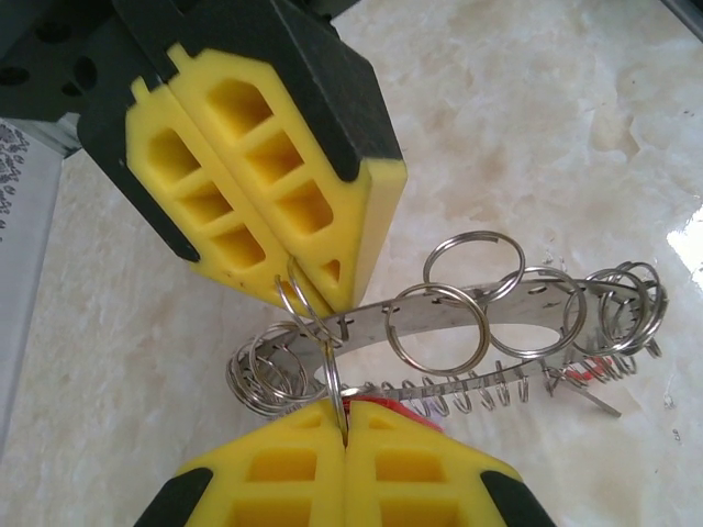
the spot at pixel (x=692, y=176) distance from viewpoint = 256 mm
distance from camera to the spot at pixel (x=459, y=147) = 340 mm
more distant of the spot at pixel (x=657, y=347) / the spot at pixel (x=52, y=262) = The spot at pixel (x=52, y=262)
sensor-to-spot at pixel (x=672, y=348) distance = 228 mm
closer to viewer the spot at pixel (x=650, y=62) vs the spot at pixel (x=597, y=462) = The spot at pixel (x=597, y=462)
measured distance the spot at pixel (x=52, y=262) to the spot at pixel (x=650, y=62) = 664 mm
